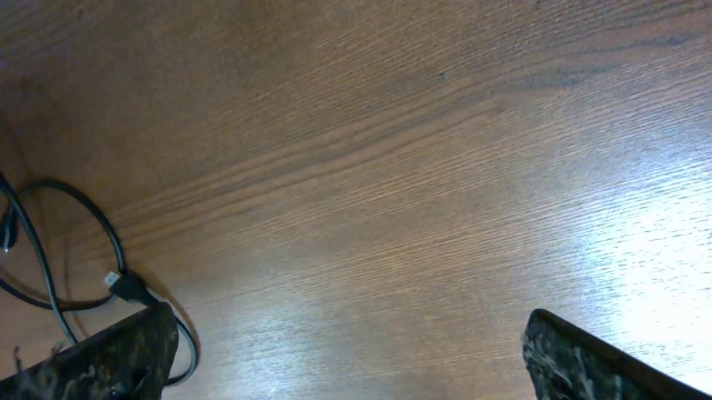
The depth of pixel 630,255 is twenty-three centimetres.
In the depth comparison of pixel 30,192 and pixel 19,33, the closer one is pixel 19,33.
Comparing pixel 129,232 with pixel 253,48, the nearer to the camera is pixel 253,48.
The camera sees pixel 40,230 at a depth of thirty-four centimetres.
